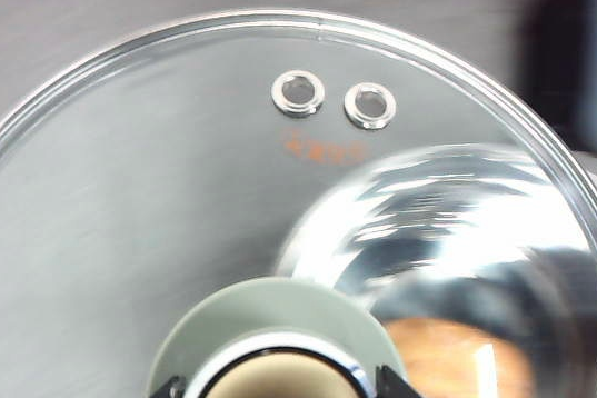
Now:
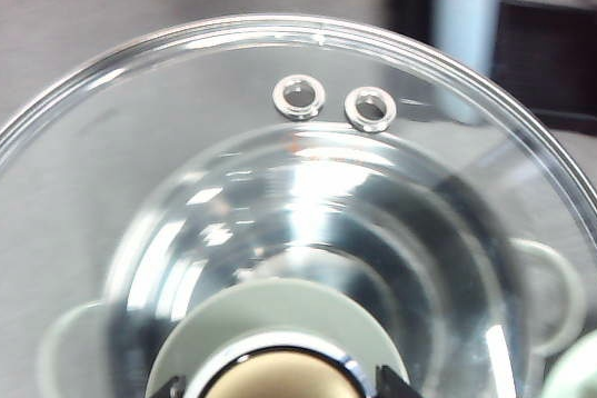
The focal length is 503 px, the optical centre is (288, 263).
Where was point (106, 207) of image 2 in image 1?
[240, 197]
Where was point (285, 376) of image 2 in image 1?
moved
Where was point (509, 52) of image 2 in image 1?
out of view
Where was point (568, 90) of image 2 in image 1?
out of view
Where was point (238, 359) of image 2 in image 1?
moved
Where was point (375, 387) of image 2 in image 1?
on the gripper
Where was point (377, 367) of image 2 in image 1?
on the gripper
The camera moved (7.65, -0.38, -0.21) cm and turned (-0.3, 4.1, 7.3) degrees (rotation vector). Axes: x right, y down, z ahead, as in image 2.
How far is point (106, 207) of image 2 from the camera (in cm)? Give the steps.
In image 1: (240, 197)
Lens distortion: small
Without the rotation = (240, 197) rotated by (0.3, -4.1, -7.3) degrees = (195, 203)
Parallax in x = 195 - 106 = 89 px
Pixels from centre = 195 - 288 = -93 px
Depth = (focal length * move right - pixels from centre * move ahead) / parallax = (503 * 7.65 - (-93) * (-0.21)) / 89 = (3847.95 - 19.53) / 89 = 3828.42 / 89 = 43.0 cm
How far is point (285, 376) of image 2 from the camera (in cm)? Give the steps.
In image 1: it moved, so can't triangulate
Estimated depth ≈ 8.6 cm
